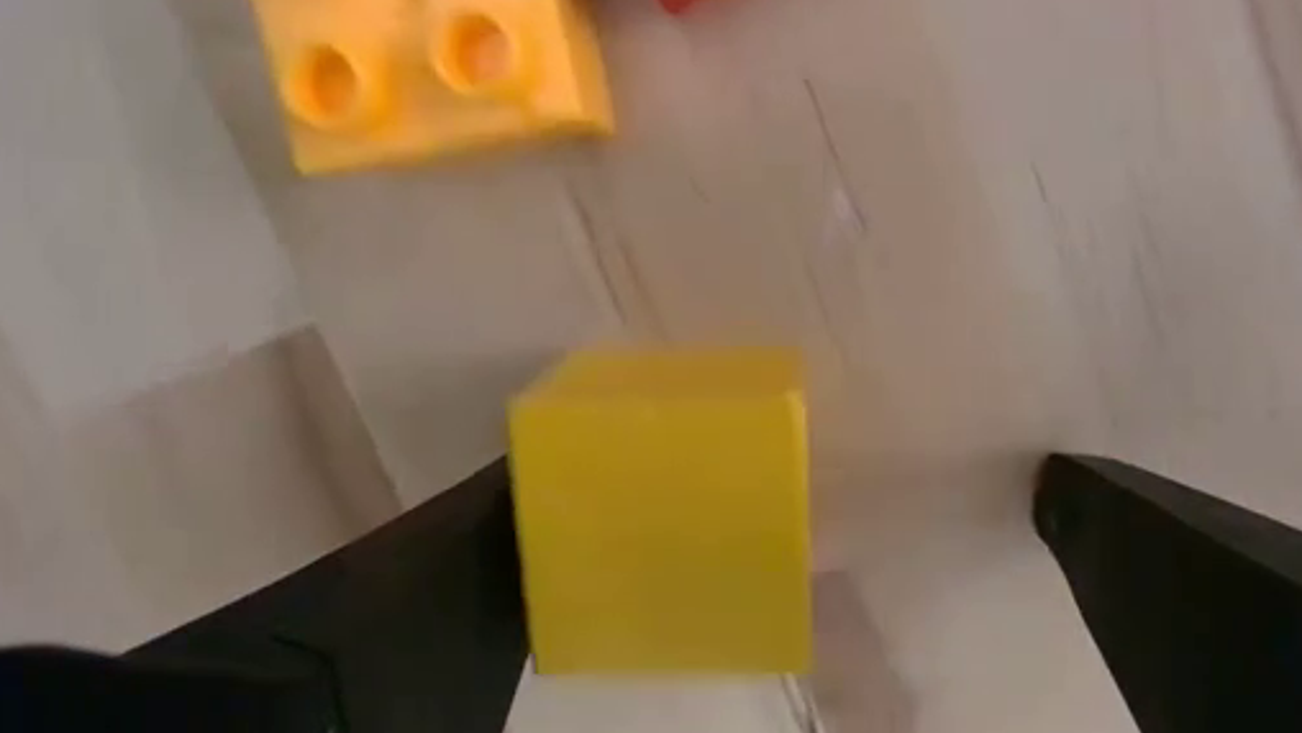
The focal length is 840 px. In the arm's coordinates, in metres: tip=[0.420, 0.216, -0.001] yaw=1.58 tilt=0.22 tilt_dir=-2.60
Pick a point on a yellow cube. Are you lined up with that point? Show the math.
Yellow cube: pixel (654, 429)
Spot straight below the gripper: (815, 477)
Gap right in the image ≈ -0.016 m
Gap up in the image ≈ 0.014 m
Image right, in the arm's axes = (cos(yaw), sin(yaw)) = (cos(1.58), sin(1.58)) = (-0.009, 1.000)
Image up, in the arm's axes = (-sin(yaw), cos(yaw)) = (-1.000, -0.009)
Move = gap right × image right + gap up × image up = -0.016 × (-0.009, 1.000) + 0.014 × (-1.000, -0.009) = (-0.014, -0.016) m
Goal = tip + move = (0.420, 0.216) + (-0.014, -0.016) = (0.406, 0.200) m
Distance to move = √((-0.014)² + (-0.016)²) = 0.021 m
Lined up (within 0.02 m)? 0.021 ≥ 0.02, so no
